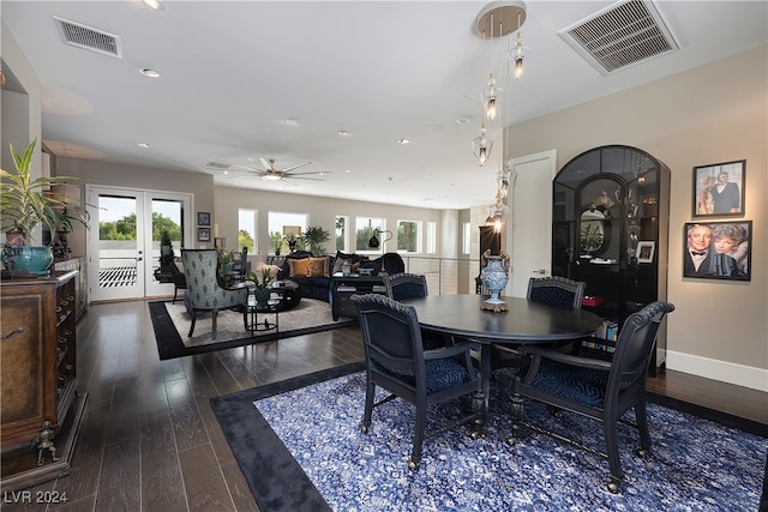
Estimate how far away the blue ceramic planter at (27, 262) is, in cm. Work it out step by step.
Edges: (2, 260), (53, 260)
Real size ≈ 27.3 cm
Size in the image = 53 − 2 = 51 px
Focal length ≈ 330 px
Depth = focal length × real size / size in the image = 330 × 27.3 / 51 = 176.6 cm
